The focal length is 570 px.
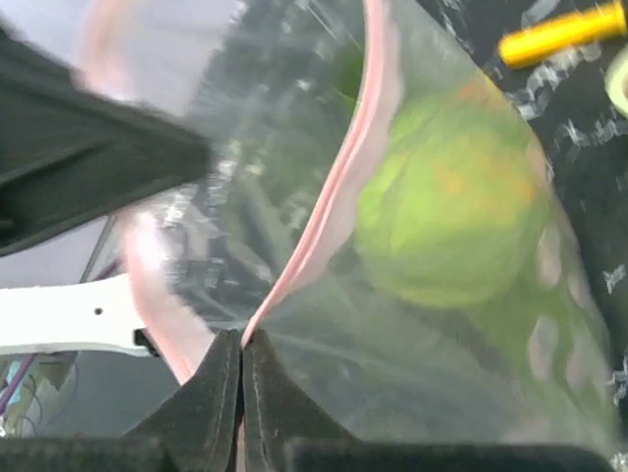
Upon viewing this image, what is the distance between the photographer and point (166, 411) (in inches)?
3.39

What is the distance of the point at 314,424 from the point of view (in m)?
0.08

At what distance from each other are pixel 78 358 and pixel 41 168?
65.1 cm

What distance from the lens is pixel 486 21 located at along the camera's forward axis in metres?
0.49

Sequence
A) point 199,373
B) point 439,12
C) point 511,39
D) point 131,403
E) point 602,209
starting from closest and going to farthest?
point 199,373 → point 602,209 → point 511,39 → point 439,12 → point 131,403

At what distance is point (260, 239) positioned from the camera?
0.21 m

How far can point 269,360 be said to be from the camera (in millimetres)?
116

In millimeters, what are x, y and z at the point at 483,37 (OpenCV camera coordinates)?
(136, -160, 486)

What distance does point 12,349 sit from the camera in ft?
1.36

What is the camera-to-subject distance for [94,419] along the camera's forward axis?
704mm

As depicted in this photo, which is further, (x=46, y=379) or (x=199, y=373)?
(x=46, y=379)

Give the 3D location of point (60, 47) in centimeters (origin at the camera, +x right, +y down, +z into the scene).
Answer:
(-28.2, -20.9, 61.2)

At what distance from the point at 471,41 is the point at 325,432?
1.535 ft

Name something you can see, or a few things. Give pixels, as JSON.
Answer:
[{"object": "zipper", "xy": [319, 229]}]

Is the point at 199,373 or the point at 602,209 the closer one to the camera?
the point at 199,373

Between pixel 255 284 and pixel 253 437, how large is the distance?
0.419 ft

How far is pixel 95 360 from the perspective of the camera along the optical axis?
725mm

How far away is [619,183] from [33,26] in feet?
1.85
